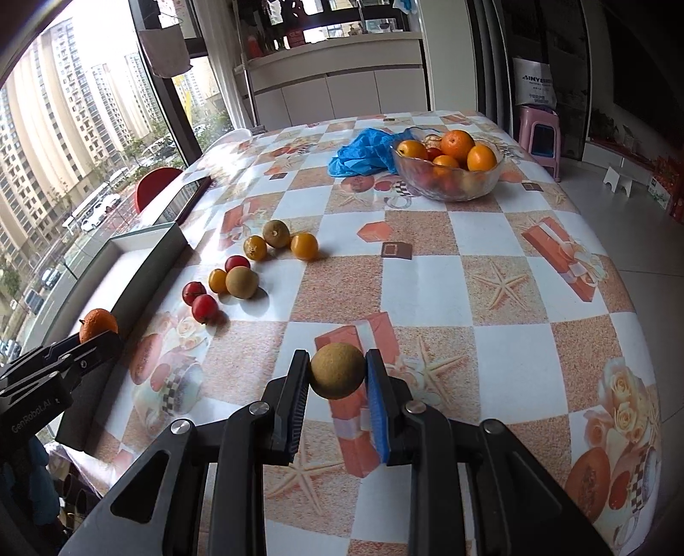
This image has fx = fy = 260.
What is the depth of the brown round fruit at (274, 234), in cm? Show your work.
Actual size ≈ 2.6 cm
Edge pixels: (262, 234), (290, 234)
Size in the image = 290 - 262 = 28 px
Depth = focal length × actual size / size in the image = 260 × 2.6 / 28 = 24.1 cm
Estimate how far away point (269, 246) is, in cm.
25.2
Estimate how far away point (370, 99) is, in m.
1.25
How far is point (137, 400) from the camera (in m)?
0.16
